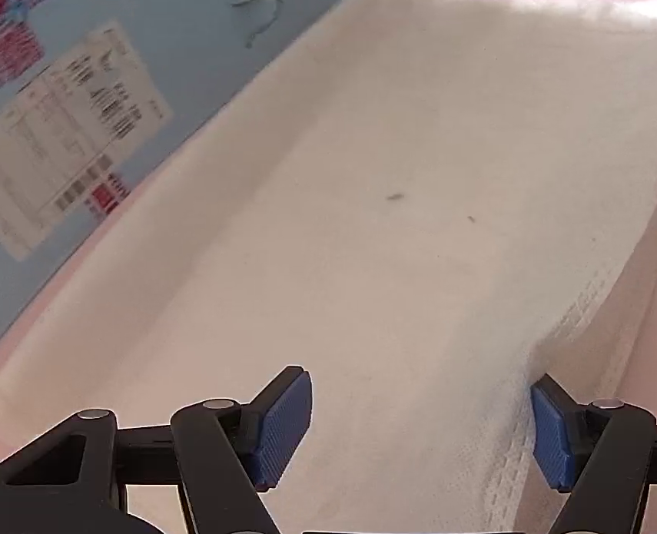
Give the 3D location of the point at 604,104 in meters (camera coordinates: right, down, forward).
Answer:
(0.126, -0.075, 0.236)

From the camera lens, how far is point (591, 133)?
228 mm

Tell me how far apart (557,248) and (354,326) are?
0.082 meters

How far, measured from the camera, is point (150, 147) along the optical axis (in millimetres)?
334

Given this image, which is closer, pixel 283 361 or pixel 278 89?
pixel 283 361

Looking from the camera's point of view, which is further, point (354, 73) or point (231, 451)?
point (354, 73)

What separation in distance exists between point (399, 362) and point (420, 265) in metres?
0.043

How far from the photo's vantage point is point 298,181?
279 mm

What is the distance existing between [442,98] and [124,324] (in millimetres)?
194

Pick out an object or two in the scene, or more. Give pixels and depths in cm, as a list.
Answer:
- white non-woven shopping bag (454, 170): 24.7 cm
- tall blue printed carton (31, 17): 25.2 cm

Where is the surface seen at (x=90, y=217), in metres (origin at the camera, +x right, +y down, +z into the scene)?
(-0.143, -0.028, 0.322)

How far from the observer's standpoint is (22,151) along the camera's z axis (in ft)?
0.913

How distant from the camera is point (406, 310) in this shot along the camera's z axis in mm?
213

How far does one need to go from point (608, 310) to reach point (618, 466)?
108 mm

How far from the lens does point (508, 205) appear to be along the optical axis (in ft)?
0.735

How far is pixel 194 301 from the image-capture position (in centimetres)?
25.7

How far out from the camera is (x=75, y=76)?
28.3 cm

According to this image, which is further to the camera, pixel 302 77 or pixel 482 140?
pixel 302 77
